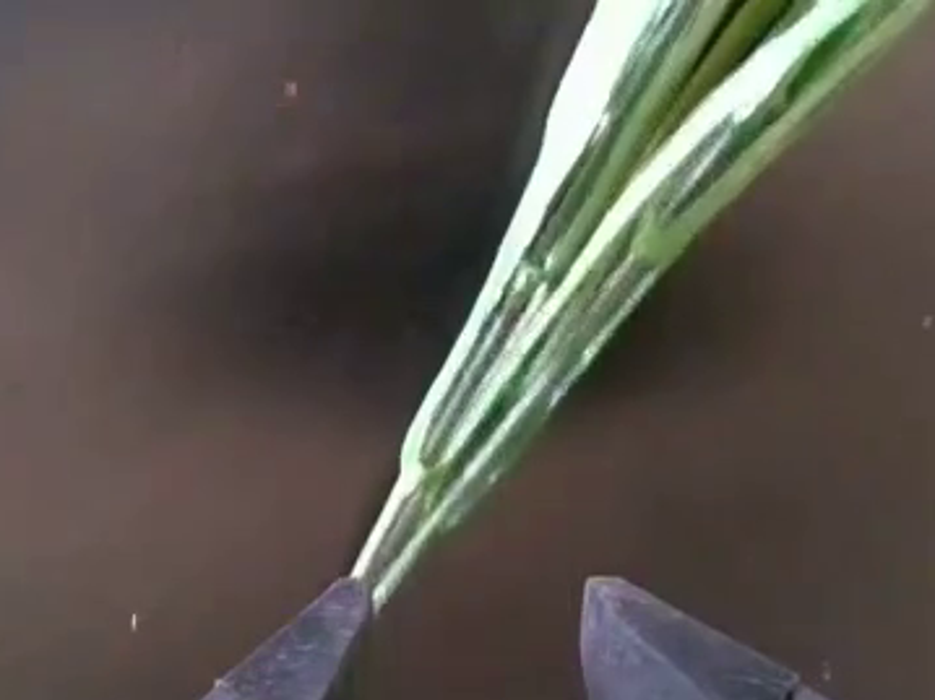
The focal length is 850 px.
**Question:** How far must you still advance to be level with the white-blossomed green-stemmed spray at (704, 76)?
**Answer:** 1.8 cm

**Question:** Determine the left-right offset of the white-blossomed green-stemmed spray at (704, 76) from the fingertips.
a. right 2.5 cm
b. left 2.5 cm
**Answer:** a

**Question:** Looking through the wrist camera, do I go up or down to face the white-blossomed green-stemmed spray at (704, 76) head-on?
a. down
b. up
**Answer:** b

